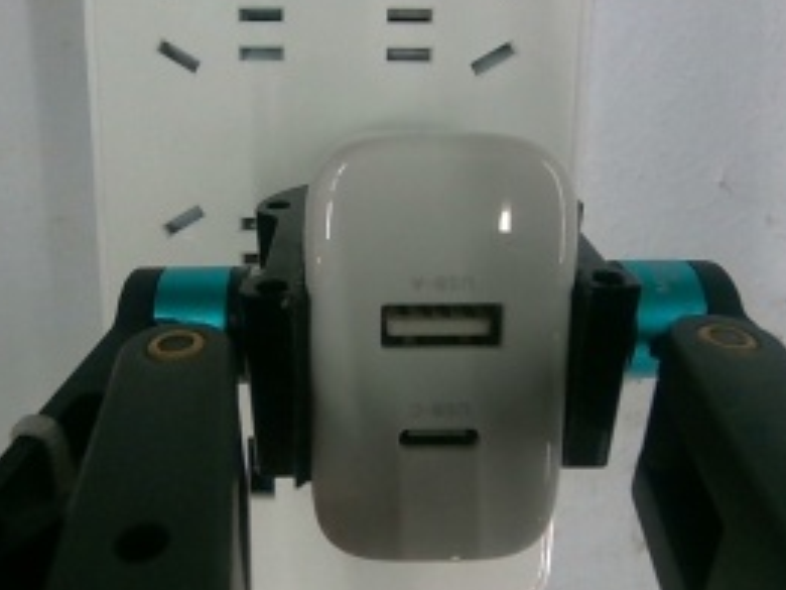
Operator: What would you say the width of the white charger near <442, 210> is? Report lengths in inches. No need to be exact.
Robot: Around 1 inch.
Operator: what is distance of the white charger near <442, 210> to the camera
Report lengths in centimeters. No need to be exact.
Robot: Around 7 centimeters.
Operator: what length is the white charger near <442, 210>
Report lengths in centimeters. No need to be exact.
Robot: Around 5 centimeters.
